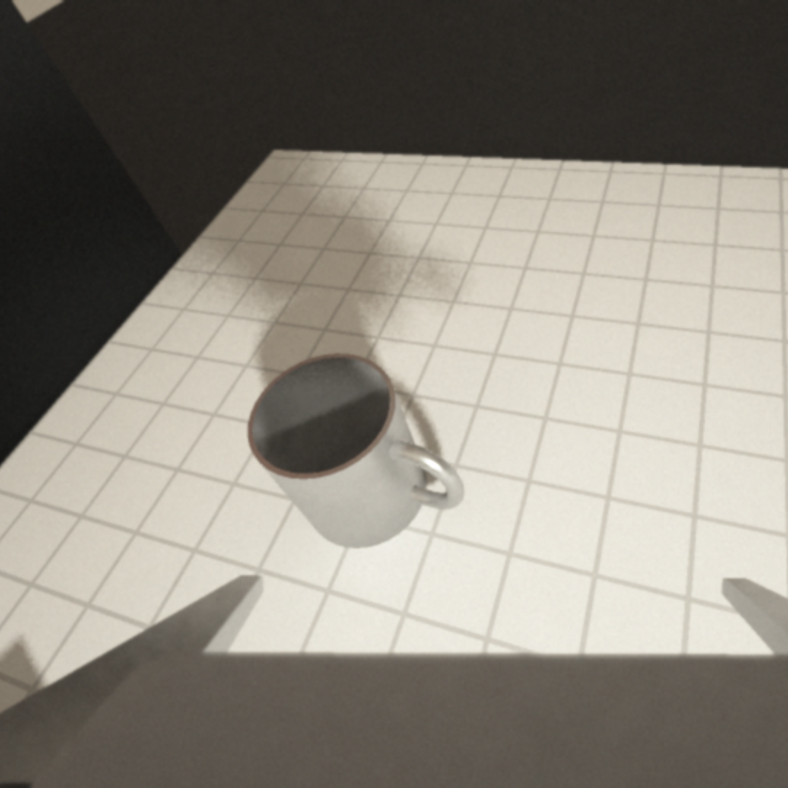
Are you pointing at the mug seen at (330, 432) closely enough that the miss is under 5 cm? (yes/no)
no

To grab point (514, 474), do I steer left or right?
right

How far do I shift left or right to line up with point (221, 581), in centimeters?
left 15.0

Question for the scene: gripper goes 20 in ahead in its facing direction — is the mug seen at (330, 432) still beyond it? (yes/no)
no

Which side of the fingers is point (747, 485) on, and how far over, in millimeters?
right 168

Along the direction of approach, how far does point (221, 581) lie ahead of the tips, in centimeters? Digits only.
21.3

